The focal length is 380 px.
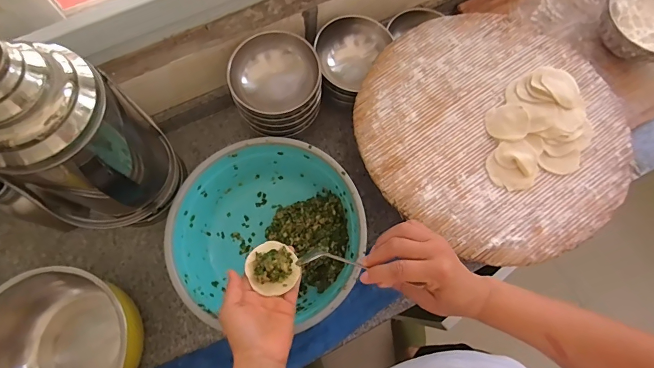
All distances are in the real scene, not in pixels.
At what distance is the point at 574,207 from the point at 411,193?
0.810 feet

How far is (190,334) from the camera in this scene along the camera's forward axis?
62.4 centimetres

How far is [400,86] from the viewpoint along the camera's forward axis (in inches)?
24.88

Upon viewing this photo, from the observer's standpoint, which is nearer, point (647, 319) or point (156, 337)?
point (156, 337)

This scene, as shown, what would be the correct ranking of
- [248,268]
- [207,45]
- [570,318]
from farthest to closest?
[207,45]
[248,268]
[570,318]

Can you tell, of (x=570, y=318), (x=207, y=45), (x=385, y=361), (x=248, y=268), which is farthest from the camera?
(x=385, y=361)

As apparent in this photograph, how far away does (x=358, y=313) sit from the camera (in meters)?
0.635

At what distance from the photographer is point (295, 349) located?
2.043ft

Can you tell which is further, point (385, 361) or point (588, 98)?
point (385, 361)

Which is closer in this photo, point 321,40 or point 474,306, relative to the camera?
point 474,306

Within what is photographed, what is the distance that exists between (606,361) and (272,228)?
462mm

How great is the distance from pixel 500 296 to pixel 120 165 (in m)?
0.511

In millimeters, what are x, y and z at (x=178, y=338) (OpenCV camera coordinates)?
(-244, 253, 624)

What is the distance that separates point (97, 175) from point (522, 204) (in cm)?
57.2

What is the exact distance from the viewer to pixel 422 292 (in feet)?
1.308

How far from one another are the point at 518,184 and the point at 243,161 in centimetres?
43.7

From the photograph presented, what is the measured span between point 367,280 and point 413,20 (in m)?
0.617

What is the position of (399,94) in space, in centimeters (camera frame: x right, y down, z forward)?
(12.0, -14.7, 62.8)

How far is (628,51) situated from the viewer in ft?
2.378

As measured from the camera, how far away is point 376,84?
2.073 feet

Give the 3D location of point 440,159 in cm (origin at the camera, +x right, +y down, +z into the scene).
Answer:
(17.8, -3.8, 59.9)

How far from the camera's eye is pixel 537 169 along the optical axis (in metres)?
0.590

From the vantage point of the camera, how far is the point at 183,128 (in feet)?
2.363
